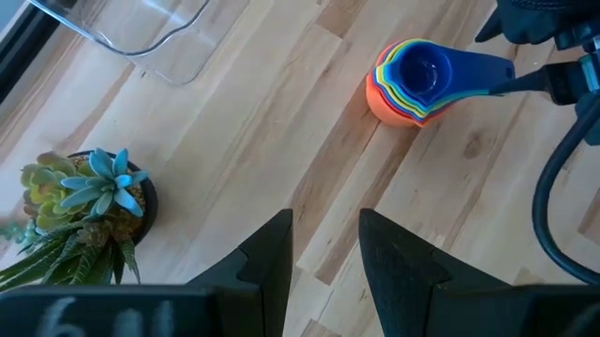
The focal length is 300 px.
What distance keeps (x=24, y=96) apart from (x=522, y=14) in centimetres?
45.6

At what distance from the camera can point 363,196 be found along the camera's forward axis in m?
0.343

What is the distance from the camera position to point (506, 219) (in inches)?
13.81

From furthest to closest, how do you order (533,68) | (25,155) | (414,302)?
(533,68), (25,155), (414,302)

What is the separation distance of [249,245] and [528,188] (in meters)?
0.396

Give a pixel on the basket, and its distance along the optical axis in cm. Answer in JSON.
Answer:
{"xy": [141, 27], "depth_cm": 34.2}

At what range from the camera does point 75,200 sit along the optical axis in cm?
22.4

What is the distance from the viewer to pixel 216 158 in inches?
13.23

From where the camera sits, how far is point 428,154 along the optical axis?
0.351 meters

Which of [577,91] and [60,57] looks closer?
[577,91]

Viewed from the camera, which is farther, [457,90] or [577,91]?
[457,90]

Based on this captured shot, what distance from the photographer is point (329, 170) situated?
343mm

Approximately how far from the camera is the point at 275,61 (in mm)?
348

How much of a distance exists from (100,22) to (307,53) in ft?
0.776

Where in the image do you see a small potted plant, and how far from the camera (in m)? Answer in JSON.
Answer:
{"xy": [84, 202], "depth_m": 0.246}

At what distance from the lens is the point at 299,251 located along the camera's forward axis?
334mm

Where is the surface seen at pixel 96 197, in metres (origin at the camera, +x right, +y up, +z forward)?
(-0.162, -0.021, 0.237)

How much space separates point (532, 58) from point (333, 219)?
1.034 feet

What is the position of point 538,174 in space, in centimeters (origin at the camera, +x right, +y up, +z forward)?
(28.1, -0.4, 35.7)
